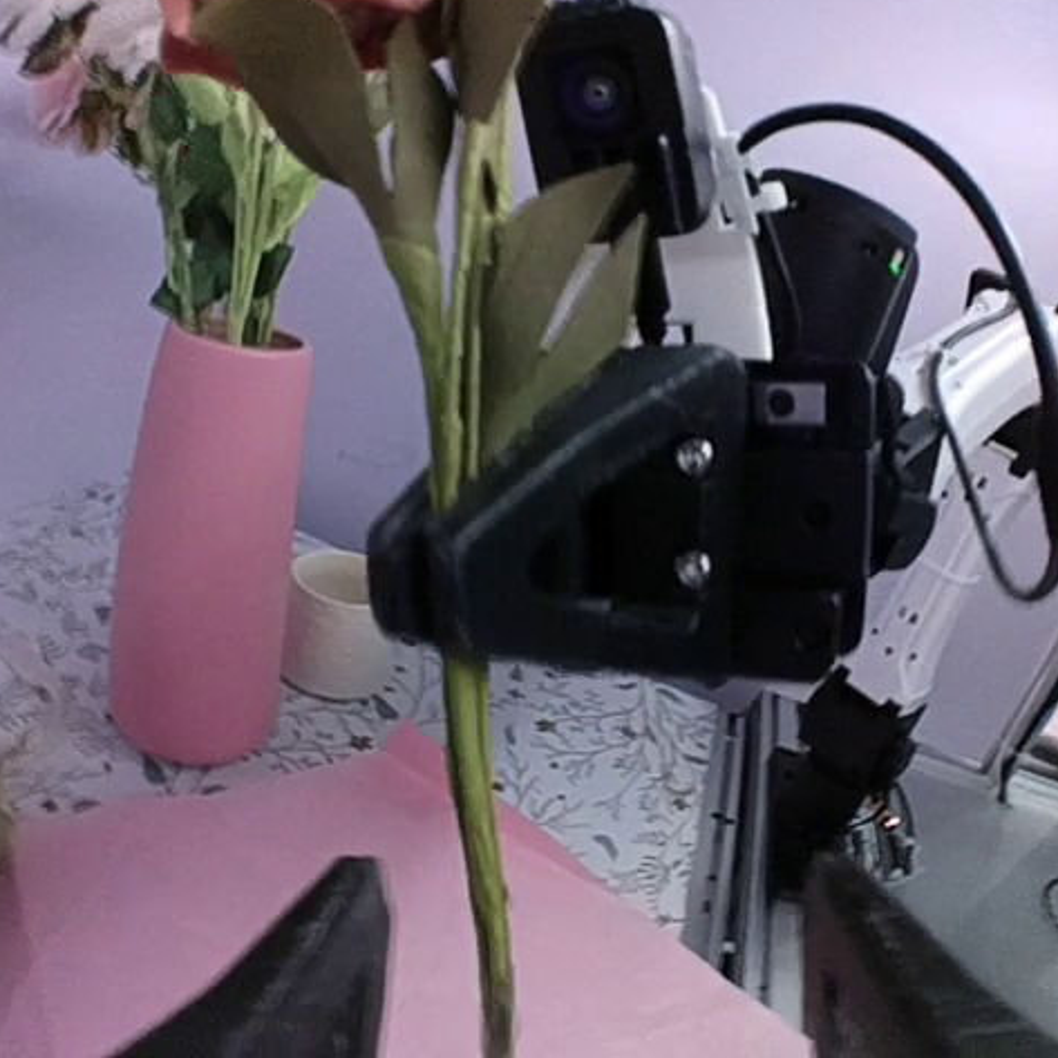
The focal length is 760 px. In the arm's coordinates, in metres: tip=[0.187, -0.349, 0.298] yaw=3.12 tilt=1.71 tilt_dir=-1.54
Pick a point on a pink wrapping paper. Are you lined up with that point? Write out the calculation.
Pink wrapping paper: pixel (126, 902)
Where the gripper would land if it went straight down: below the picture
Offset right in the picture ~ -0.165 m
Offset up in the picture ~ 0.163 m
Picture right, in the arm's axes = (cos(yaw), sin(yaw)) = (cos(3.12), sin(3.12)) = (-1.000, 0.022)
Picture up, in the arm's axes = (-sin(yaw), cos(yaw)) = (-0.022, -1.000)
Move = offset right * picture right + offset up * picture up = -0.165 * (-1.000, 0.022) + 0.163 * (-0.022, -1.000) = (0.161, -0.167) m
New position = tip + move = (0.187, -0.349) + (0.161, -0.167) = (0.348, -0.516) m
Length of the move = sqrt(0.161**2 + (-0.167)**2) = 0.232 m
Lined up (within 0.02 m)? 0.232 >= 0.02, so no
